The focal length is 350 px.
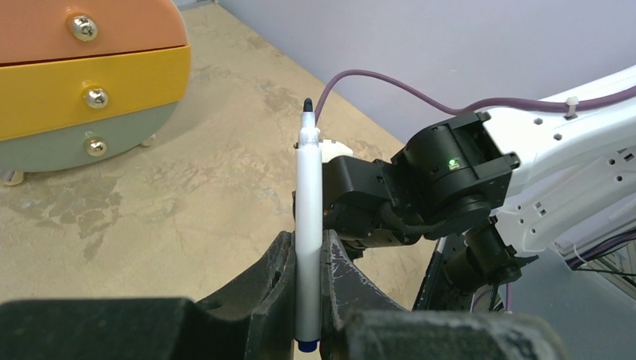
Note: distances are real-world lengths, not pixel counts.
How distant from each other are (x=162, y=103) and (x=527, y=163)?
39.9cm

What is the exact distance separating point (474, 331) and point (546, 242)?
1.652ft

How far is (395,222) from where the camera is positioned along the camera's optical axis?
0.28 metres

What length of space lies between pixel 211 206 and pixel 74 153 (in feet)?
0.56

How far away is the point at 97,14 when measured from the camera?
30.6cm

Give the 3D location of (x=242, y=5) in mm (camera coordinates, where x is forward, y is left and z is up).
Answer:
(823, 179, 416)

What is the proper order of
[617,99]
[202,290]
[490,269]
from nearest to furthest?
[617,99], [202,290], [490,269]

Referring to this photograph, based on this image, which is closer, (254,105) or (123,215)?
(123,215)

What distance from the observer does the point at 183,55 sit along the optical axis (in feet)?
1.32

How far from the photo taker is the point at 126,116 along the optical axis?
40.8 cm

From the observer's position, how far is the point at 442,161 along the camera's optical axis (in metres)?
0.26

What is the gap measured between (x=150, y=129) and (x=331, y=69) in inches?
18.35

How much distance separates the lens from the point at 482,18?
604mm

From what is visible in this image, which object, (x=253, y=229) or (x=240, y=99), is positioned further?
(x=240, y=99)

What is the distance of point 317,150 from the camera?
115mm

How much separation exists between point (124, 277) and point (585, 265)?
881 mm

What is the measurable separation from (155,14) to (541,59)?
61.1 centimetres

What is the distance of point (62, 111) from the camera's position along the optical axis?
34.5 cm

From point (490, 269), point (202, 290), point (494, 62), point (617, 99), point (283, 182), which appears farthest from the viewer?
point (494, 62)

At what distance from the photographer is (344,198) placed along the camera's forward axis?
0.25m

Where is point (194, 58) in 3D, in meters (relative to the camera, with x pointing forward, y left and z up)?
(0.667, 0.238, 0.234)

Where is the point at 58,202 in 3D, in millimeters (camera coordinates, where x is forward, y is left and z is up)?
(407, 302, -26)

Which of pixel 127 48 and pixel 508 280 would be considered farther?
pixel 508 280
